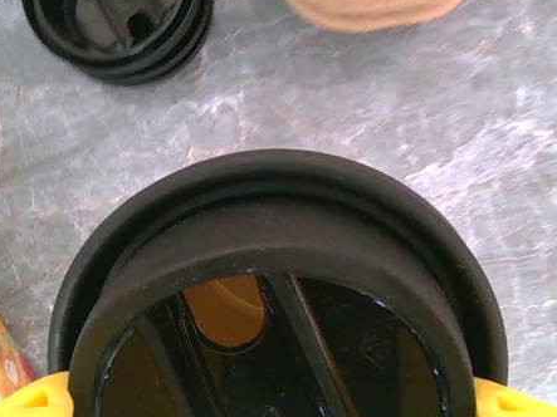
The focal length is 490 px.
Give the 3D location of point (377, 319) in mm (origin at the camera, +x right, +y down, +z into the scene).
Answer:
(15, 17, 75)

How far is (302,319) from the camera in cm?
7.5

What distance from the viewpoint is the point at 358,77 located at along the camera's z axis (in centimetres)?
29.1

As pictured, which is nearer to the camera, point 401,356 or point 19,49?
point 401,356

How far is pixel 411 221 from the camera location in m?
0.086

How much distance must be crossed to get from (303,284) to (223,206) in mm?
20

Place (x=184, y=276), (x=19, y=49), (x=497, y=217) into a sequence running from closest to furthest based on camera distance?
1. (x=184, y=276)
2. (x=19, y=49)
3. (x=497, y=217)

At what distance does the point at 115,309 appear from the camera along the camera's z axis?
0.232ft

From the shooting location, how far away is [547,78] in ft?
0.981

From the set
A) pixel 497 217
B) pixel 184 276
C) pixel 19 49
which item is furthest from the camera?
pixel 497 217

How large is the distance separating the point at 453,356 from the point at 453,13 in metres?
0.273

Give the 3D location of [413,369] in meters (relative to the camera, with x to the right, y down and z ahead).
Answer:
(0.021, 0.025, 0.076)

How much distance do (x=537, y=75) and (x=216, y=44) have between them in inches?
7.63

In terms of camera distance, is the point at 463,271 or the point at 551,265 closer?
the point at 463,271

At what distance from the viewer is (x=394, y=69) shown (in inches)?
11.50

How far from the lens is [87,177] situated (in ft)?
0.922

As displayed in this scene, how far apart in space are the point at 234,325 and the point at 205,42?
0.234 meters

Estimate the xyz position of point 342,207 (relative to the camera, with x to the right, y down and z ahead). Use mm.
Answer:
(11, 0, 85)

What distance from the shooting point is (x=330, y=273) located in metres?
0.069

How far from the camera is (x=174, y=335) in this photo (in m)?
0.078

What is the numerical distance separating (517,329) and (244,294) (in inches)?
10.88

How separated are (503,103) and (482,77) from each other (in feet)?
0.068

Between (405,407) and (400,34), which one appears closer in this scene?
(405,407)
